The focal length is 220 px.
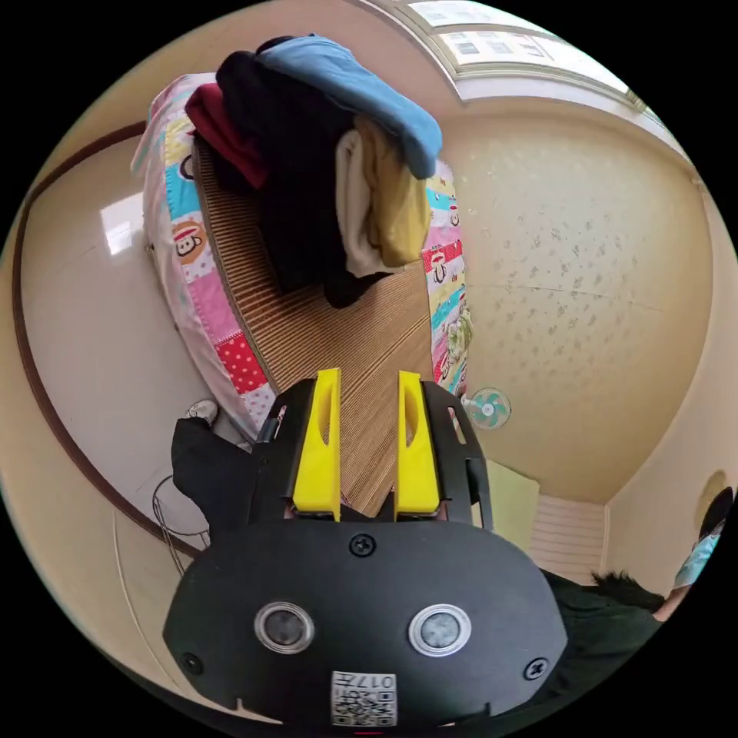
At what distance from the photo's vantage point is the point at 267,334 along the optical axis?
1.447ft

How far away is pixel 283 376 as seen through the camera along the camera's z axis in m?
0.497

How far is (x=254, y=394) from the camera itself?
457 mm

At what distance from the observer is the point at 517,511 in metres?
1.858

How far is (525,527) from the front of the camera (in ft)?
5.617

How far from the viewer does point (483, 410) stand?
187.3 cm

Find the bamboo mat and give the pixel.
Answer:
(346, 337)

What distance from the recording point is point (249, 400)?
1.501 feet

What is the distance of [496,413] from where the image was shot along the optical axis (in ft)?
5.917
